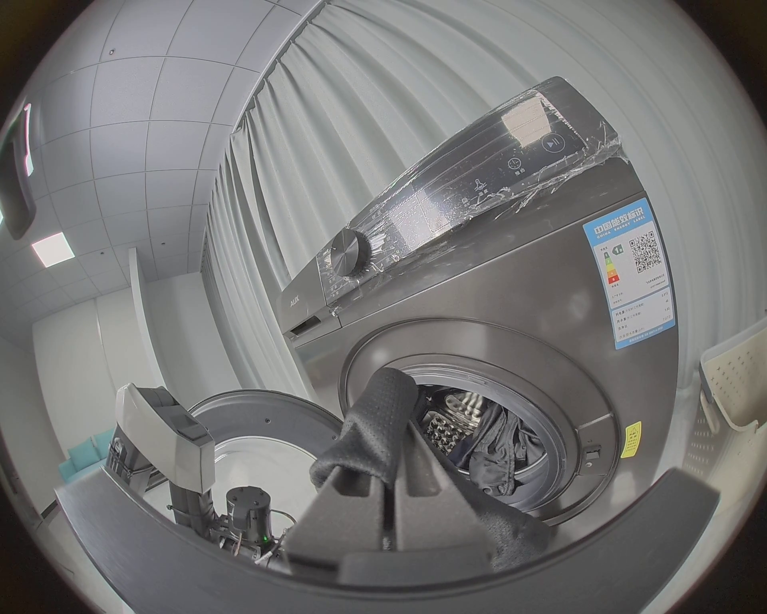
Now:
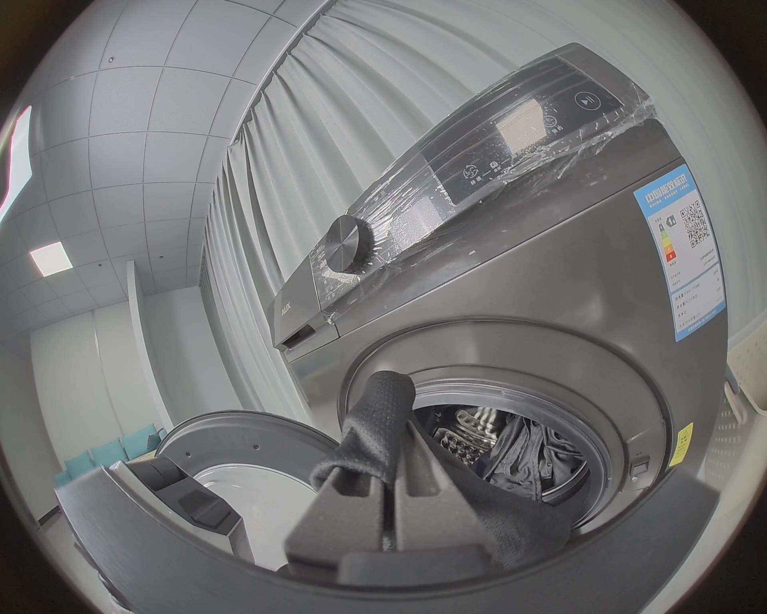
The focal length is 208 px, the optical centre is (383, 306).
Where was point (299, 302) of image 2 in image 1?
[306, 295]
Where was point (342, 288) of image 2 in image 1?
[345, 288]
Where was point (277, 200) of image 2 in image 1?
[281, 189]
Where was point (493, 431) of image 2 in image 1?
[478, 415]
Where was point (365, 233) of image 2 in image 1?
[363, 244]
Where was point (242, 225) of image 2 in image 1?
[245, 212]
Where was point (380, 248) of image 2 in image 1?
[375, 259]
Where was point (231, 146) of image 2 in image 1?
[233, 134]
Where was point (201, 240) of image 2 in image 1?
[203, 226]
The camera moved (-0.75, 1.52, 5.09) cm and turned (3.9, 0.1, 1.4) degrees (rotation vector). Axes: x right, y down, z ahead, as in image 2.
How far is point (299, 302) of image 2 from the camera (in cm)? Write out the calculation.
Same point in image 1: (306, 295)
Lens distortion: small
Corrected for the turn = (306, 295) rotated by (-3.9, -0.1, -1.4) degrees = (306, 311)
Shift in y = 311 - 302 = 9 px, too small to triangulate
Depth by eye: about 29.6 cm
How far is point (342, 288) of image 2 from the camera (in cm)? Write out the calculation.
Same point in image 1: (345, 288)
Lens distortion: small
Corrected for the turn = (345, 288) rotated by (-3.9, -0.1, -1.4) degrees = (345, 303)
Shift in y = 303 - 288 = 15 px
Pixels from centre = 303 - 306 = -3 px
Depth = (focal length * move down - pixels from centre * move ahead) / shift = (208 * 1.52 - (-3) * 5.09) / 15 = (316.16 - (-15.27)) / 15 = 331.43 / 15 = 22.1 cm
